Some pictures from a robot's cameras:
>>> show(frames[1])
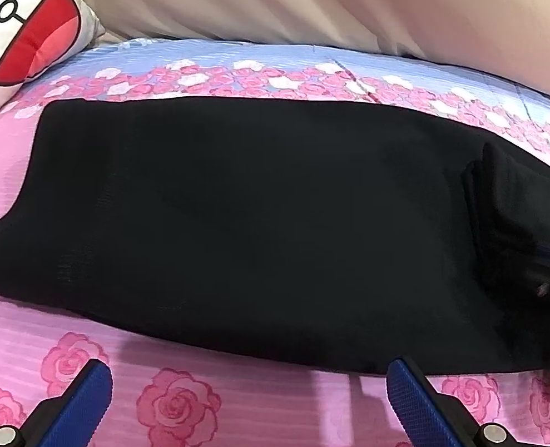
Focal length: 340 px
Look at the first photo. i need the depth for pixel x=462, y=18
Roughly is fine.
The range from the camera to pixel x=462, y=18 is 34cm.

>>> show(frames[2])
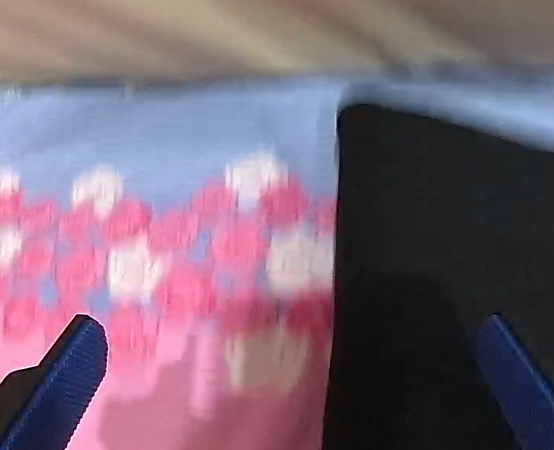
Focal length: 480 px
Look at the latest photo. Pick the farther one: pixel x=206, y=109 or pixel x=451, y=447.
From the camera's viewpoint, the farther of pixel x=206, y=109 and pixel x=451, y=447 is pixel x=206, y=109.

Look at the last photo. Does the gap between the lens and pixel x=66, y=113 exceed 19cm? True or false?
true

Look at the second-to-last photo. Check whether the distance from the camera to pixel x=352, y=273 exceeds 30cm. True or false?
false

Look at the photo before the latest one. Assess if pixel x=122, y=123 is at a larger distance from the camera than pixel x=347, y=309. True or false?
true

